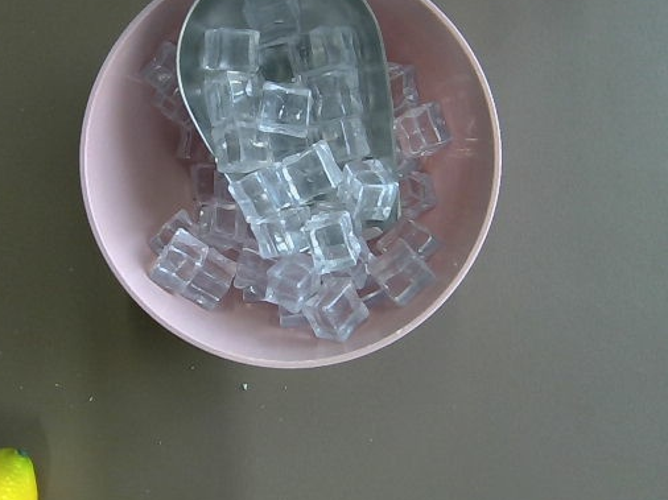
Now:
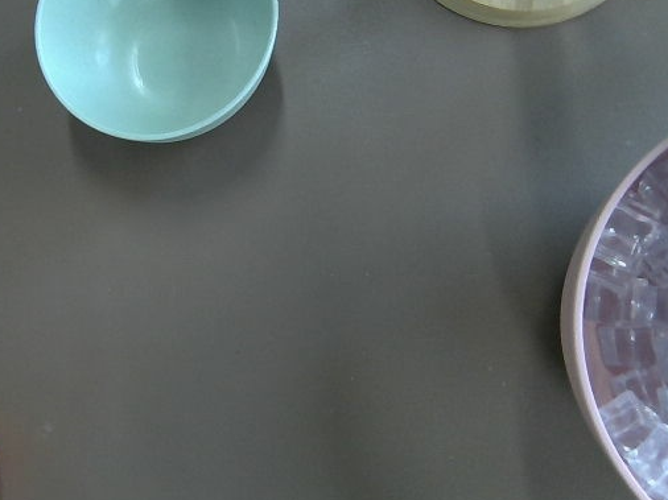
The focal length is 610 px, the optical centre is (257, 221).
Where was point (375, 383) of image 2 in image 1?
[17, 203]
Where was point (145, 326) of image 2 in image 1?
out of view
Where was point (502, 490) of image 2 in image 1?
[108, 298]
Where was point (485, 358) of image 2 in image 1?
hidden
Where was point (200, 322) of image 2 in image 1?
out of view
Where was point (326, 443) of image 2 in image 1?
out of view
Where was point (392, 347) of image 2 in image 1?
[35, 174]
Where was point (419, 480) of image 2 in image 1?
[42, 286]
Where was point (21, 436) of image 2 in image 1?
out of view
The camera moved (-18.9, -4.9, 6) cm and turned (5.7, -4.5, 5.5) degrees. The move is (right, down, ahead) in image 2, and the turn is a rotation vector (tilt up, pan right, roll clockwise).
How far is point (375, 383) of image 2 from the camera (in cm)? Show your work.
In image 1: (17, 203)
Lens distortion: small
Without the rotation = (17, 203) rotated by (-5.7, 4.5, -5.5) degrees = (72, 284)
Disparity in x = 72 - 375 = -303 px
Pixels from centre = 72 - 257 = -185 px
Depth = (focal length * move right - pixels from centre * move ahead) / disparity = (610 * (-18.9) - (-185) * 6) / (-303) = (-11529 - (-1110)) / (-303) = -10419 / (-303) = 34.4 cm
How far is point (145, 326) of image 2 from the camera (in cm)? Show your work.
In image 1: out of view, so can't triangulate
Estimated depth ≈ 36.6 cm
